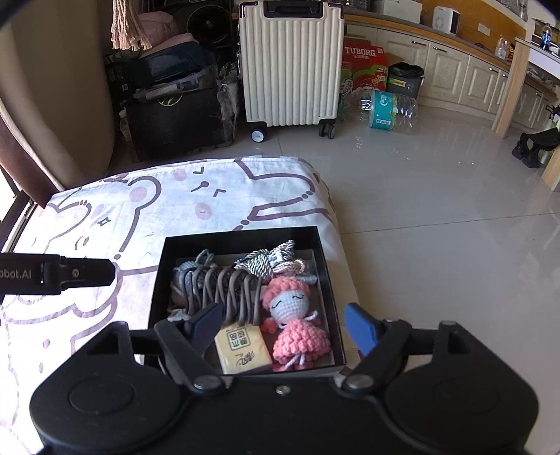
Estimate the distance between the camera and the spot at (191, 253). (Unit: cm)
33.9 cm

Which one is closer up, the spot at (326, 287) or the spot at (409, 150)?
The spot at (326, 287)

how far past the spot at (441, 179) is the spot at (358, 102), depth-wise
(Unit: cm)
20.2 cm

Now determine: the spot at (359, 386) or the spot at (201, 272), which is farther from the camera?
The spot at (201, 272)

